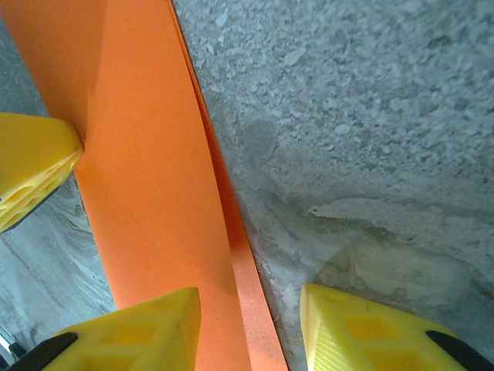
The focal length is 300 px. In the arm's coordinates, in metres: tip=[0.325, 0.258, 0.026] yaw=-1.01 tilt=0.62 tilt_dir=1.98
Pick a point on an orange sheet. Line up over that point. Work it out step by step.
Orange sheet: at (109, 63)
Spot straight below the gripper: (268, 282)
Gap right in the picture: about -0.065 m
Gap up in the picture: about 0.071 m
Picture right, in the arm's axes = (cos(yaw), sin(yaw)) = (cos(-1.01), sin(-1.01)) = (0.532, -0.847)
Picture up, in the arm's axes = (-sin(yaw), cos(yaw)) = (0.847, 0.532)
Move = gap right * picture right + gap up * picture up = -0.065 * (0.532, -0.847) + 0.071 * (0.847, 0.532) = (0.026, 0.093) m
New position = tip + move = (0.325, 0.258) + (0.026, 0.093) = (0.351, 0.351) m
Length of the move = sqrt(0.026^2 + 0.093^2) = 0.097 m
Lined up before moving (within 0.02 m)? 0.097 >= 0.02, so no
